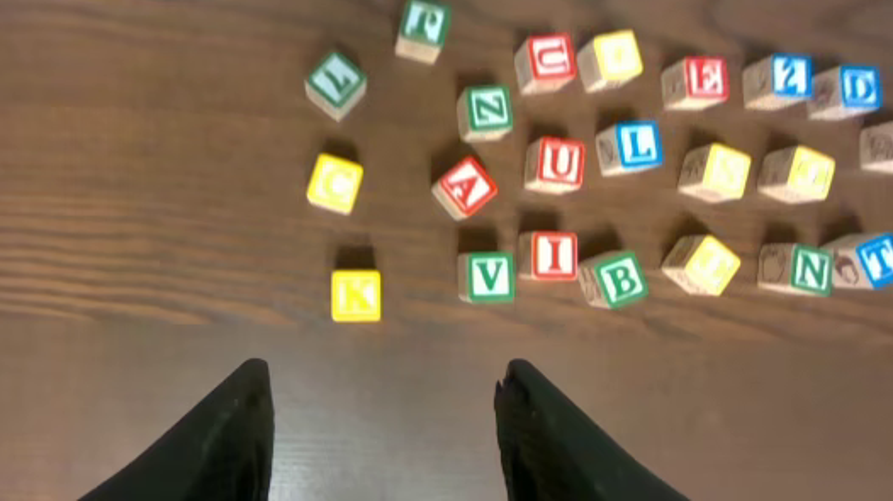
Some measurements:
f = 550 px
Filling the blank in 'the yellow-lettered cube at [336, 172] is to the ___ of the green-faced block at [488, 269]', which word makes it true, left or right?

left

Does moving the yellow-lettered cube at [336, 172] a short way to the left in the image take it farther from the green-faced block at [488, 269]?

yes

